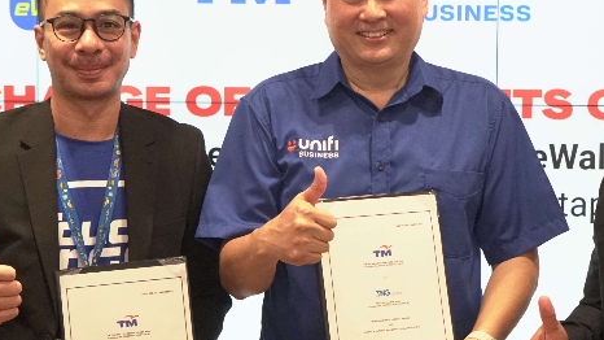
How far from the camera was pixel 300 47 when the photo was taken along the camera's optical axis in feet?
13.7

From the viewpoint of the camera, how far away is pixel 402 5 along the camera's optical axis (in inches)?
98.1

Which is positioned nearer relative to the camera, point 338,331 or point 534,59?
point 338,331

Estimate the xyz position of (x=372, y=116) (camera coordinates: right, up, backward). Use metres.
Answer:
(0.16, 0.12, -2.52)

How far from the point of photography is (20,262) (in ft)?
7.86

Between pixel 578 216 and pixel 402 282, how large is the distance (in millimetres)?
2005

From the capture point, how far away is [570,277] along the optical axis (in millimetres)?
4207

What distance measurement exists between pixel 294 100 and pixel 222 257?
41 cm

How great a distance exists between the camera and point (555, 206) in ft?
8.38

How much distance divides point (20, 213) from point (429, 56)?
2159 millimetres

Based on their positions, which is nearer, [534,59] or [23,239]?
[23,239]

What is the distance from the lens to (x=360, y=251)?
2355 mm

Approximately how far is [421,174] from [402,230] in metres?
0.16

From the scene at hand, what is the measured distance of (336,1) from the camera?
99.4 inches

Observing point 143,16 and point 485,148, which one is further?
point 143,16

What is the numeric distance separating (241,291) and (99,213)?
1.22ft

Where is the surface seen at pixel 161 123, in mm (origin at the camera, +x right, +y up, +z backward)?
(-336, 109, -2598)

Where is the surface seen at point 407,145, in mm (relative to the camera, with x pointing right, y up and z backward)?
(238, 53, -2475)

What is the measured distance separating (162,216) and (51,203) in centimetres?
25

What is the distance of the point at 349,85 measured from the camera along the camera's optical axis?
8.39ft

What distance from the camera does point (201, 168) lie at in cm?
261
